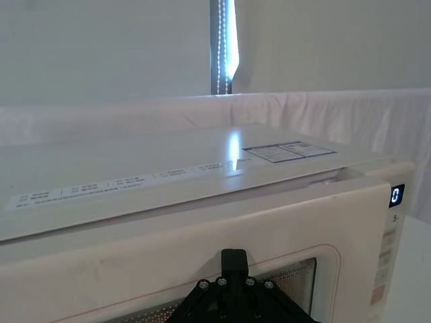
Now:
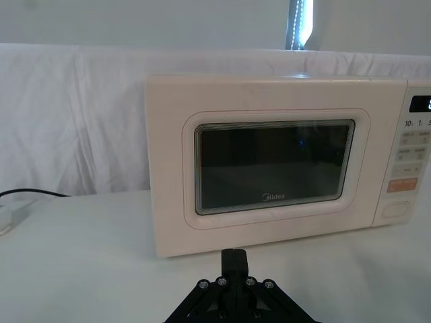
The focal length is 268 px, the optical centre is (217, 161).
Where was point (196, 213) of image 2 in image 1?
out of view
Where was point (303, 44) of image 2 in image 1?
[231, 79]
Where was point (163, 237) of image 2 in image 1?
out of view
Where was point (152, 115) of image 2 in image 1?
out of view
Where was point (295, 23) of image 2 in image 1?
[219, 56]
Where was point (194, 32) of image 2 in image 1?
[93, 72]
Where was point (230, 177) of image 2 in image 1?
out of view
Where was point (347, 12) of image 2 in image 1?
[275, 42]
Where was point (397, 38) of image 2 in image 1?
[327, 69]
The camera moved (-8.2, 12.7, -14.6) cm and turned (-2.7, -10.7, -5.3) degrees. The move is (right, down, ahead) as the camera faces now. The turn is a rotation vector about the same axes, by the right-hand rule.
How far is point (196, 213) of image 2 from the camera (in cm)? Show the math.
In image 1: out of view, so can't triangulate
Depth by eye ≈ 35.3 cm
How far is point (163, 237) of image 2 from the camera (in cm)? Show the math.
In image 1: out of view, so can't triangulate
Depth by eye ≈ 34.8 cm
